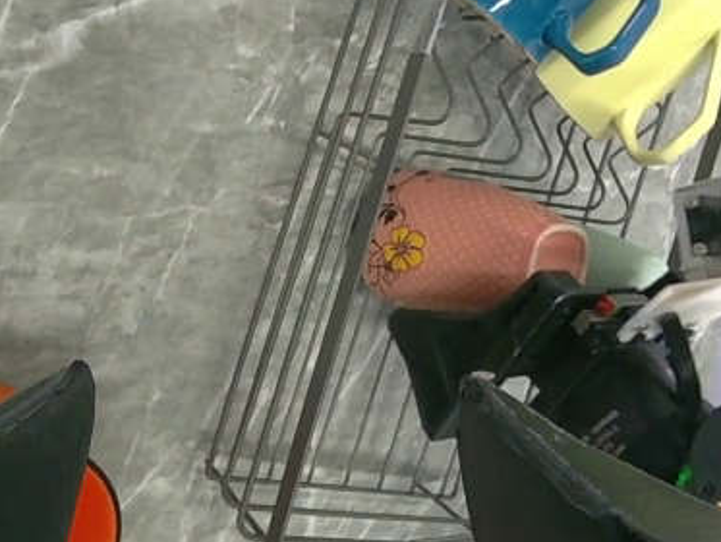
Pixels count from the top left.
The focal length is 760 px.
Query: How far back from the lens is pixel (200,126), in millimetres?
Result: I'd say 379 mm.
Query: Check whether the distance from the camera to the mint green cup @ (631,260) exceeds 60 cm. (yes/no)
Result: No
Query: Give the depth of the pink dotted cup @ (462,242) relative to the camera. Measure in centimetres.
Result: It's roughly 38.0 cm from the lens.
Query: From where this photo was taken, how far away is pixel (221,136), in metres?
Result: I'd say 0.387 m.
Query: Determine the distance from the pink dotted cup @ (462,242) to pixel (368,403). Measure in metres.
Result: Approximately 0.156 m.
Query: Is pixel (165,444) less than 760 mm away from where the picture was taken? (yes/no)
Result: Yes
